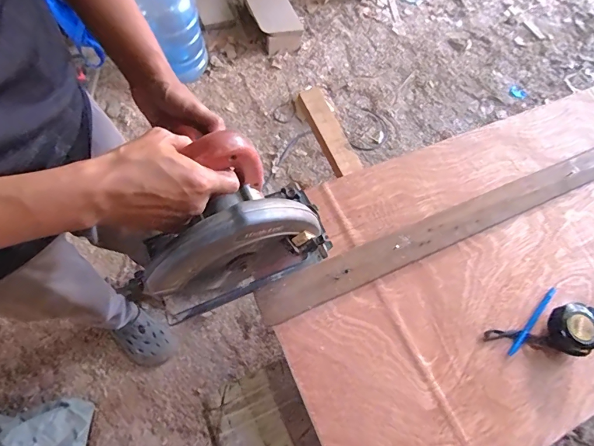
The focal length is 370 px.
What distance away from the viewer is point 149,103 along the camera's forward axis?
478 millimetres

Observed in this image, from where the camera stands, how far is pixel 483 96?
1.786 meters

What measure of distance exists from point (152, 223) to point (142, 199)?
32 mm

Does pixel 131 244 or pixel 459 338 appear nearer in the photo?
pixel 459 338

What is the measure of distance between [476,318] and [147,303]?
41.46 inches

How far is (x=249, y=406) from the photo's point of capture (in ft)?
1.620

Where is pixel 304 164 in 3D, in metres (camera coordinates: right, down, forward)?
(0.034, -0.248, 1.575)

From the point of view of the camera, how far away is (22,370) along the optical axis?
1155 millimetres

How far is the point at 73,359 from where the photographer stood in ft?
3.846

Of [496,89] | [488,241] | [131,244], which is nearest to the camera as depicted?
[488,241]

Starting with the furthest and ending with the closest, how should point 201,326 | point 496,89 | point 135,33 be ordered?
point 496,89
point 201,326
point 135,33

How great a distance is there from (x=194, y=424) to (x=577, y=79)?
226.9 centimetres

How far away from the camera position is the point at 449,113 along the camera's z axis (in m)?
1.728

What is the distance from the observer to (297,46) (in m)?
1.828

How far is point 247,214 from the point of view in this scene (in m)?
0.354

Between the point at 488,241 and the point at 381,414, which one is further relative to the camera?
the point at 488,241

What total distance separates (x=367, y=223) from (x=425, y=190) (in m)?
0.125

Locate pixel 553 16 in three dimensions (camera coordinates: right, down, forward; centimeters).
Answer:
(147.3, -118.8, 212.0)

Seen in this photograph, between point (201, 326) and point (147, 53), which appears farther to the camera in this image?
point (201, 326)

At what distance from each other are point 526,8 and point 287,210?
8.493 ft

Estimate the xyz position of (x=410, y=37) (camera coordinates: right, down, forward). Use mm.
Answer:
(598, -975, 1943)

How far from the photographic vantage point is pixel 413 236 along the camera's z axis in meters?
0.564

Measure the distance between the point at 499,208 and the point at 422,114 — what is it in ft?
4.034
